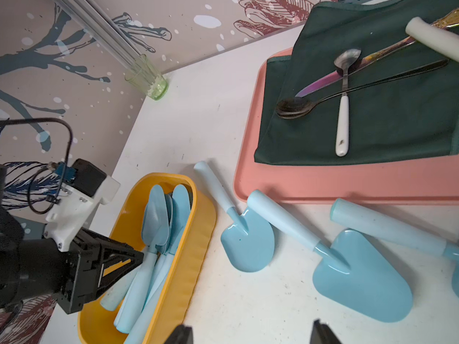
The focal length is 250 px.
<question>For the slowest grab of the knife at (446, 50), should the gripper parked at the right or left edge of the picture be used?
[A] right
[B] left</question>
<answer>[B]</answer>
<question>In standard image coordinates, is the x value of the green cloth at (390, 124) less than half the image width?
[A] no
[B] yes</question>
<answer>[A]</answer>
